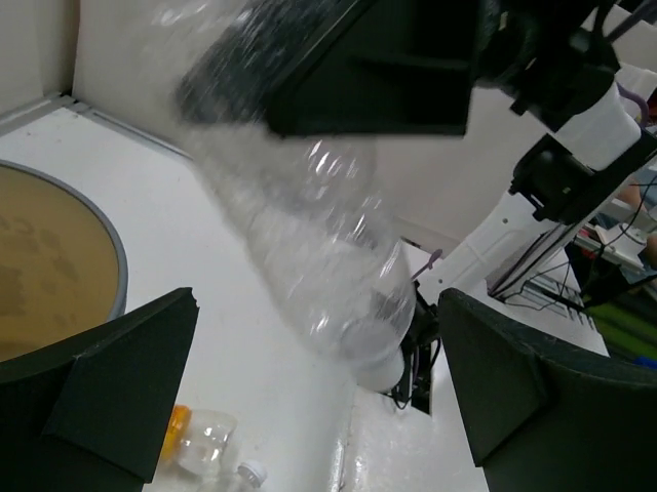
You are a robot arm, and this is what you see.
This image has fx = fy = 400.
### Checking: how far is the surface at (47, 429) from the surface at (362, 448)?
21.2 in.

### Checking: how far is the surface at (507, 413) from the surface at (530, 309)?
36.7 in.

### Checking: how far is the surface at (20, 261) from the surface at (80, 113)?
21.3 in.

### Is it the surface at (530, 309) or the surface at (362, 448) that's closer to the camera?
The surface at (362, 448).

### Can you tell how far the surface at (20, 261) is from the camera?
15.5 in.

